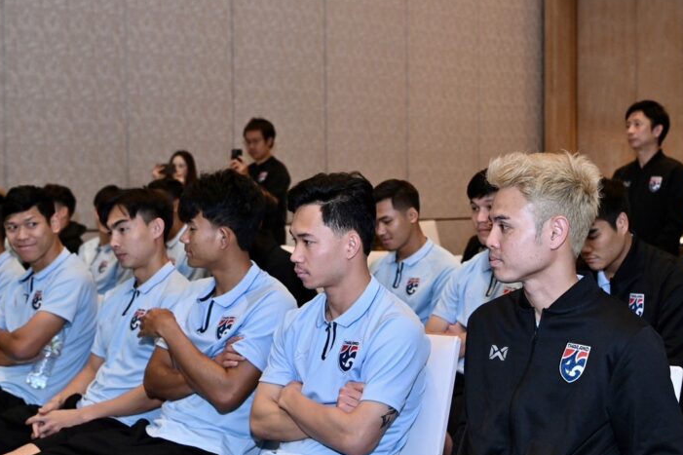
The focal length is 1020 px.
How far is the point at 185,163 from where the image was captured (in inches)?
288

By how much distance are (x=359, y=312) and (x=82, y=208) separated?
18.0ft

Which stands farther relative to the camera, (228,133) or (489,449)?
(228,133)

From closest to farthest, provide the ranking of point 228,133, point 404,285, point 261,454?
1. point 261,454
2. point 404,285
3. point 228,133

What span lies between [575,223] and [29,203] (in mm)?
2646

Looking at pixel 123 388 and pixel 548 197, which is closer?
pixel 548 197

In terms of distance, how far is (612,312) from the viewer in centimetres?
218

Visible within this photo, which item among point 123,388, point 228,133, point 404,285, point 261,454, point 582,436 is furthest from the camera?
point 228,133

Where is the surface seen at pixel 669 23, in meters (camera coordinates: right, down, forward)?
(3.25, -2.02, 10.06)

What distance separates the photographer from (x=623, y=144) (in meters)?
10.5

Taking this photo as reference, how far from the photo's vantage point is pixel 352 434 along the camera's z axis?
2479 millimetres

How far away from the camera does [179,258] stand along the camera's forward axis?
5097 mm

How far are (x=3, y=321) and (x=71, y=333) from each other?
370 mm

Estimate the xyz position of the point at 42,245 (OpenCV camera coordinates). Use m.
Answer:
(-1.21, 0.07, 4.18)

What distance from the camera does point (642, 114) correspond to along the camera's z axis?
18.5 feet

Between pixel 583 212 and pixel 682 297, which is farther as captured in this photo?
pixel 682 297

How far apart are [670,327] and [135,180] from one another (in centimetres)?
556

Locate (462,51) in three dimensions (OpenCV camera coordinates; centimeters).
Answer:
(121, -176, 1020)

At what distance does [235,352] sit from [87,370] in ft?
3.22

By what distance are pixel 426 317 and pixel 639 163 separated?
1.86m

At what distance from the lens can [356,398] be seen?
8.42ft

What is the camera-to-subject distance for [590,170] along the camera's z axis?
7.65 feet

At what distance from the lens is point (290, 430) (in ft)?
8.80
